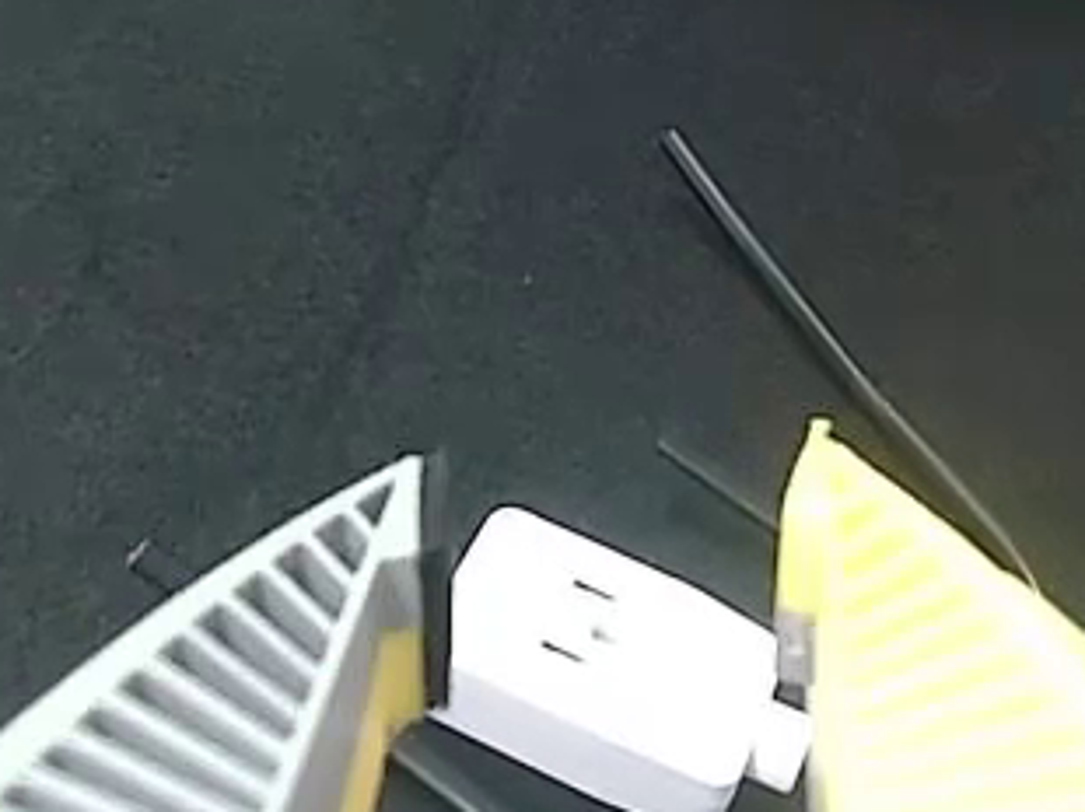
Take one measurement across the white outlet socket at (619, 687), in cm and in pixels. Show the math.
True size ~ 3.3 cm
Endpoints: (574, 788), (671, 574)
Size in pixels = sqrt((671 - 574)**2 + (788 - 574)**2) = 235 px
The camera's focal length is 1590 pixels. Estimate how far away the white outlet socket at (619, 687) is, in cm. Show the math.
Depth = focal length * true size / size in pixels = 1590 * 3.3 / 235 = 22.3 cm
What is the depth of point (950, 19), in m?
0.39
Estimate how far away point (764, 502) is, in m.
0.28
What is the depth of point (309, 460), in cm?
27.0
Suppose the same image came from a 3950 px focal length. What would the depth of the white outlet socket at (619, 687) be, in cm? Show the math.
Depth = focal length * true size / size in pixels = 3950 * 3.3 / 235 = 55.5 cm
